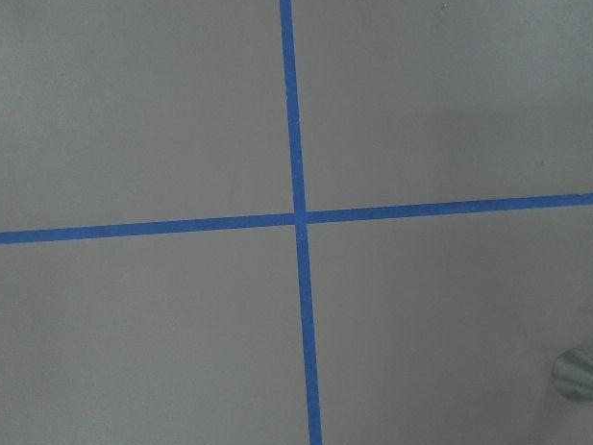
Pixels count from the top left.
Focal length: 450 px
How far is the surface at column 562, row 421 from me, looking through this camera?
0.359 m
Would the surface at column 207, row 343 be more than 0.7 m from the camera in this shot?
nope
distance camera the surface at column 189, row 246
0.375 m
